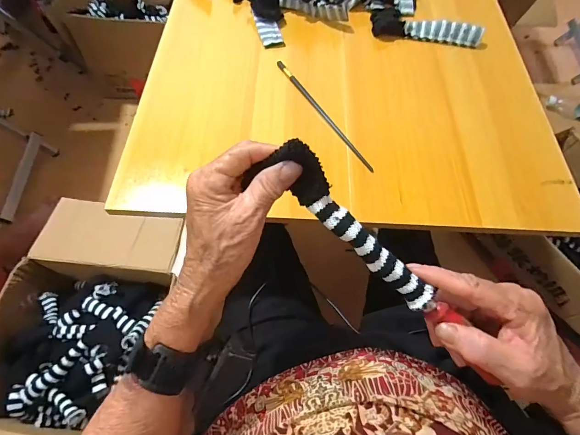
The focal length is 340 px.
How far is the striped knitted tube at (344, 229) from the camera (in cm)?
25.2
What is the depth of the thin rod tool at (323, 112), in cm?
48.2
